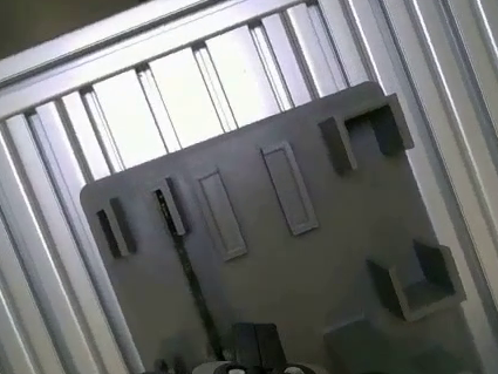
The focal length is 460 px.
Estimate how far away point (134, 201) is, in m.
0.296
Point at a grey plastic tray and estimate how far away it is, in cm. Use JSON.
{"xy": [297, 210], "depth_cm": 28.9}
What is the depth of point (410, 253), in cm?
29.8
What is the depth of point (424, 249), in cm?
28.2
